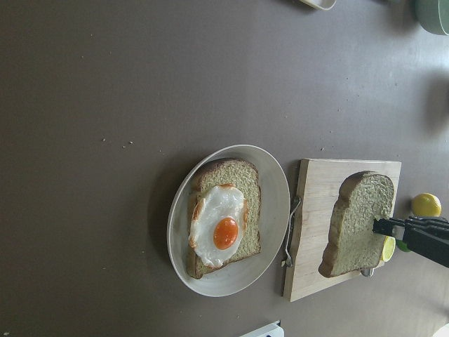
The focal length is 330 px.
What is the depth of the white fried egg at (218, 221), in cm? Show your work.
Actual size: about 10.2 cm
Edges: (210, 266), (226, 184)
Apparent size = sqrt((226 - 210)^2 + (266 - 184)^2) = 84 px
Depth = focal length * actual size / apparent size = 330 * 10.2 / 84 = 40.1 cm
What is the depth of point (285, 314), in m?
0.559
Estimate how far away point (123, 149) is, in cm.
33.6
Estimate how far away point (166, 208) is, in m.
0.377
